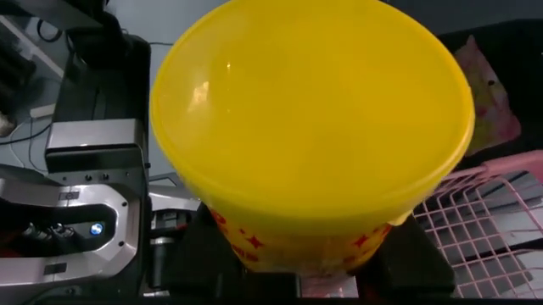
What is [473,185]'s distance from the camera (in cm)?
36.5

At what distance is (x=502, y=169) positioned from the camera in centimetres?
31.3

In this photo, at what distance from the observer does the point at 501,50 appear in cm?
37.4

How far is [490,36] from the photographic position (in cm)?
38.0

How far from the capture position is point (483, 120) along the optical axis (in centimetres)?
37.4

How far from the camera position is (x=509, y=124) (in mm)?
347

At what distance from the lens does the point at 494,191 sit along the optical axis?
0.388 metres

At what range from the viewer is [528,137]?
355 mm

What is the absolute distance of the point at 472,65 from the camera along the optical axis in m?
0.396
